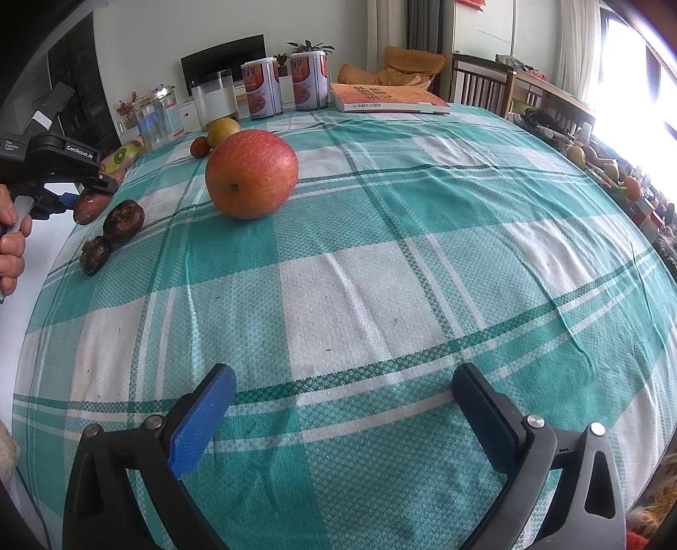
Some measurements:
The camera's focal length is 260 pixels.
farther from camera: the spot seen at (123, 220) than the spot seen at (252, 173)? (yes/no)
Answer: yes
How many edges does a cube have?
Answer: Twelve edges
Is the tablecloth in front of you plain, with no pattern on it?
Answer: No, the tablecloth has a checked pattern.
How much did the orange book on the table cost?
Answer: I can't tell its price.
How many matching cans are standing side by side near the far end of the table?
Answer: Two cans
